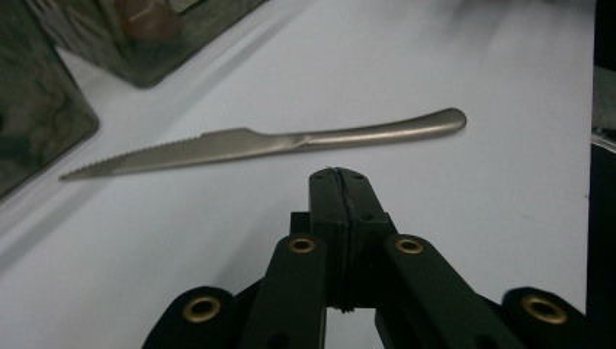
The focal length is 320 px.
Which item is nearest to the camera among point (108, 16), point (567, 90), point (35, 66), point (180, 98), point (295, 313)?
point (295, 313)

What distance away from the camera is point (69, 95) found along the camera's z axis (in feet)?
0.51

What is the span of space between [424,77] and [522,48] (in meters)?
0.10

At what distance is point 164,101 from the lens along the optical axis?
7.68 inches

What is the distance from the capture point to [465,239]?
16.2 cm

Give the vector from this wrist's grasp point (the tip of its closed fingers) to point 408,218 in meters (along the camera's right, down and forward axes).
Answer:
(0.043, 0.016, 0.052)

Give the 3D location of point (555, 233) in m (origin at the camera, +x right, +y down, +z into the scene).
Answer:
(0.133, 0.031, 0.168)

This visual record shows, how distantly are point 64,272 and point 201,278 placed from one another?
0.193 feet

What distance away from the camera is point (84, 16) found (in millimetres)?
169

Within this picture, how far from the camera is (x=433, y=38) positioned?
0.842ft

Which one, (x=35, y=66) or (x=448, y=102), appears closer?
(x=35, y=66)

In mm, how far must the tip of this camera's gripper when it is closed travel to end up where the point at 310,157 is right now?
70

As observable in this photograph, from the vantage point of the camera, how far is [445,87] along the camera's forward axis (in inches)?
8.83

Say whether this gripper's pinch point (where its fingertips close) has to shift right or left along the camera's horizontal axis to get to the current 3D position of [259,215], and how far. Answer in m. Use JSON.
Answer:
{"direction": "left", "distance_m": 0.034}

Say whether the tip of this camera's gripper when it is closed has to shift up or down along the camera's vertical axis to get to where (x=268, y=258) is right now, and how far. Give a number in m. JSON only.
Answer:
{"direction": "down", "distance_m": 0.032}

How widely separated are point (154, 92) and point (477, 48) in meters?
0.25

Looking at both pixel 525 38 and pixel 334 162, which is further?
pixel 525 38

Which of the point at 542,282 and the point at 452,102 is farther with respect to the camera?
the point at 452,102

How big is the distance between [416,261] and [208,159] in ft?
0.44

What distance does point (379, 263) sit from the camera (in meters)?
0.07

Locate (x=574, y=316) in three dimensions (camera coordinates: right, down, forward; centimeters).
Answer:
(4.5, 2.4, 5.3)

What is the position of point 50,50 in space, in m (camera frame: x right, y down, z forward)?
(-0.114, -0.055, 0.138)

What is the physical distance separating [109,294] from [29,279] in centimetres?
3.5

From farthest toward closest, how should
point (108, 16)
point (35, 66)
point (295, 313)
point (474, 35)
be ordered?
point (474, 35) > point (108, 16) > point (35, 66) > point (295, 313)

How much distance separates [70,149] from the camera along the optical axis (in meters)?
0.17

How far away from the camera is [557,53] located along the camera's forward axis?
0.26 m
